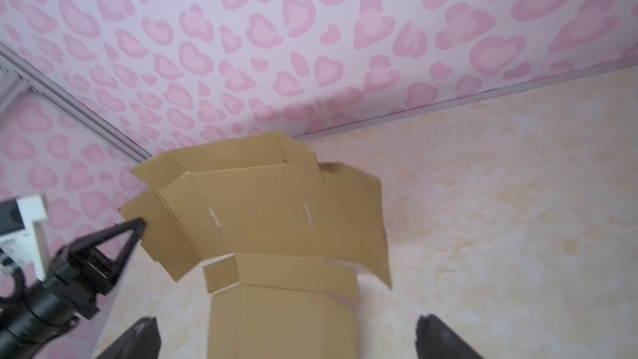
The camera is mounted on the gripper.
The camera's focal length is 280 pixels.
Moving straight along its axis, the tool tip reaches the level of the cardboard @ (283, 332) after 7.6 in.
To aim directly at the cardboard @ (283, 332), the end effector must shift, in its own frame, down.
